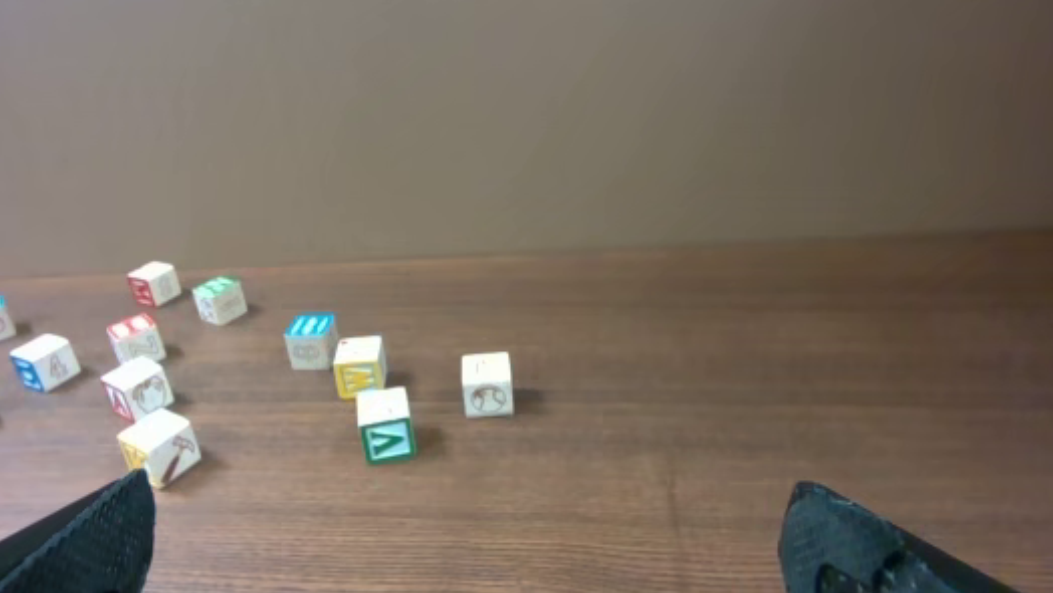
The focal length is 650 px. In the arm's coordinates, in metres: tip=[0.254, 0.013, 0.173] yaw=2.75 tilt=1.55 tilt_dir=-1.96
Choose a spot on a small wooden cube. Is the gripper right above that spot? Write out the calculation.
Small wooden cube: pixel (159, 443)
Going straight down, the gripper lands: below the image
Offset right in the image ≈ -0.190 m
Offset up in the image ≈ 0.218 m
Image right, in the arm's axes = (cos(yaw), sin(yaw)) = (cos(2.75), sin(2.75)) = (-0.924, 0.382)
Image up, in the arm's axes = (-sin(yaw), cos(yaw)) = (-0.382, -0.924)
Move = offset right × image right + offset up × image up = -0.190 × (-0.924, 0.382) + 0.218 × (-0.382, -0.924) = (0.092, -0.274) m
Target = tip + move = (0.254, 0.013) + (0.092, -0.274) = (0.346, -0.261) m
Distance to move = √(0.092² + (-0.274)²) = 0.289 m
Lined up (within 0.02 m)? 0.289 ≥ 0.02, so no
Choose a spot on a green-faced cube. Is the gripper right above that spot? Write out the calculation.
Green-faced cube: pixel (386, 433)
Going straight down, the gripper lands: below the image
Offset right in the image ≈ -0.062 m
Offset up in the image ≈ 0.226 m
Image right, in the arm's axes = (cos(yaw), sin(yaw)) = (cos(2.75), sin(2.75)) = (-0.924, 0.382)
Image up, in the arm's axes = (-sin(yaw), cos(yaw)) = (-0.382, -0.924)
Move = offset right × image right + offset up × image up = -0.062 × (-0.924, 0.382) + 0.226 × (-0.382, -0.924) = (-0.029, -0.233) m
Target = tip + move = (0.254, 0.013) + (-0.029, -0.233) = (0.225, -0.220) m
Distance to move = √((-0.029)² + (-0.233)²) = 0.235 m
Lined up (within 0.02 m)? 0.235 ≥ 0.02, so no
